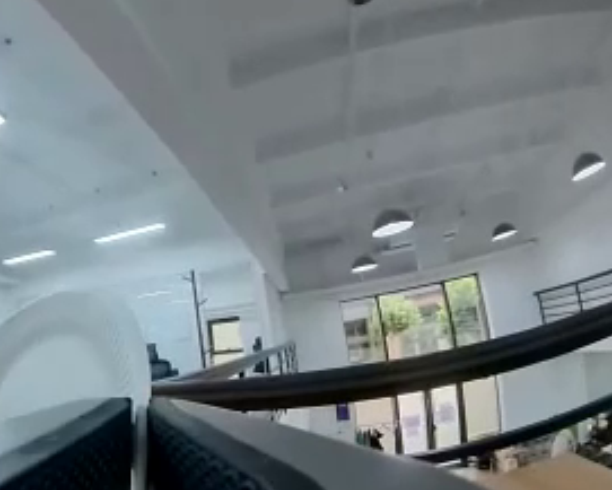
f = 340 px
Report the depth value at the surface at (260,107). Report lengths in m. Answer: 3.72 meters
Can you tell how far the surface at (310,129) is from the camera, in m? Answer: 4.35 meters
Which is farther out, the surface at (143,66) or the surface at (394,184)? Answer: the surface at (394,184)
Is it the case that the surface at (376,175) lies farther from the camera than the surface at (283,44)? Return a boolean. Answer: true
How far does the surface at (12,240) lie from the point of view of this shot, in m? Answer: 4.65 meters
